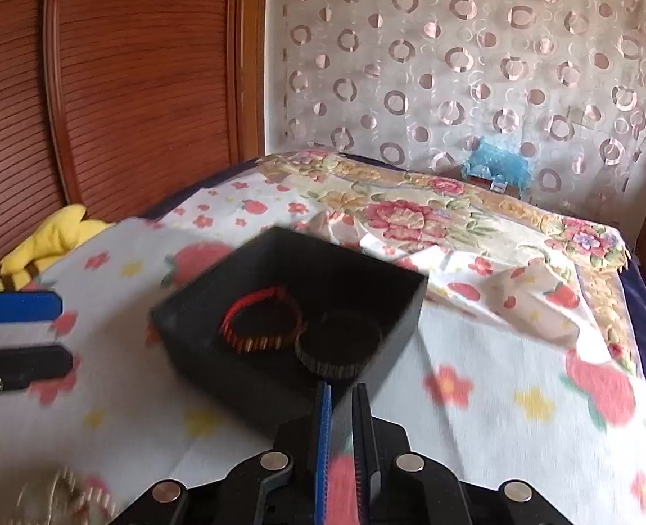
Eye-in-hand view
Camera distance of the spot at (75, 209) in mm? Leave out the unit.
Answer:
567
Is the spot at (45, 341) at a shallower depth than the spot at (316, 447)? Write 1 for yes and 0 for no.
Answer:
0
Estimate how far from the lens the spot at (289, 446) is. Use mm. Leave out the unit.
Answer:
83
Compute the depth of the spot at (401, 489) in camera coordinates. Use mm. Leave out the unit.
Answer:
66
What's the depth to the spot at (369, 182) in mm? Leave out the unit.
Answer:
1261
